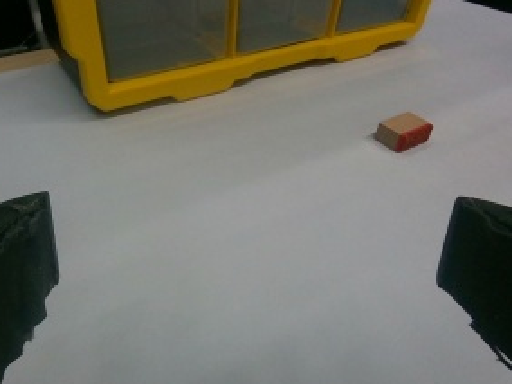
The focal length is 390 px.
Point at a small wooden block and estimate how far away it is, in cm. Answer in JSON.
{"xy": [402, 132], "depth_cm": 28.9}
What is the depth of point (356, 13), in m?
0.407
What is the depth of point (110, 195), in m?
0.257
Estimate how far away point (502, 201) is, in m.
0.256
